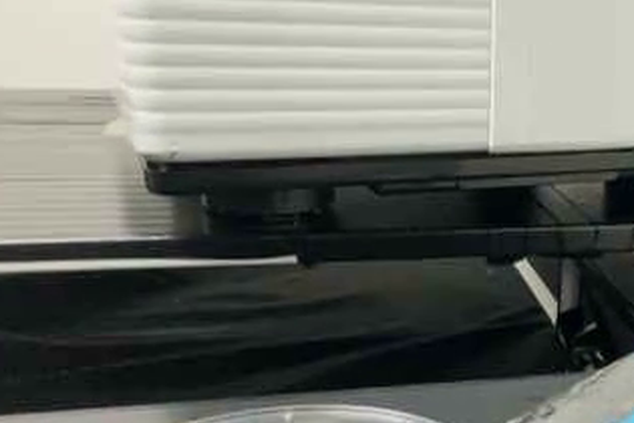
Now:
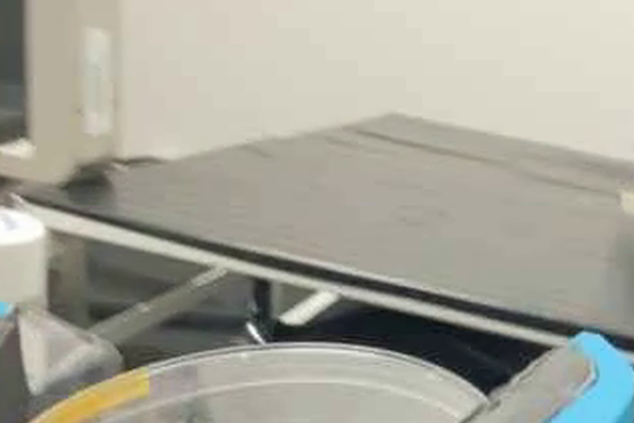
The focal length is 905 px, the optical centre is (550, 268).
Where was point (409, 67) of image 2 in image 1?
out of view
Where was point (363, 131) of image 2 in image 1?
out of view
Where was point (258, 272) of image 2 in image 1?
out of view
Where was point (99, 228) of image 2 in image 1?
out of view
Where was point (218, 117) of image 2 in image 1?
out of view
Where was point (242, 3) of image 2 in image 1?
out of view
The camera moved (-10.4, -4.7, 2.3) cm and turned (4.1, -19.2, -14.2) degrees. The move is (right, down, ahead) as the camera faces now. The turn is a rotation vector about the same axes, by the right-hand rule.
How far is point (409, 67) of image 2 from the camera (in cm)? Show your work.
In image 1: out of view, so can't triangulate
Estimated depth ≈ 107.8 cm
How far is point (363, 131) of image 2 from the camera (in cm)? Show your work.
In image 1: out of view, so can't triangulate
Estimated depth ≈ 84.4 cm
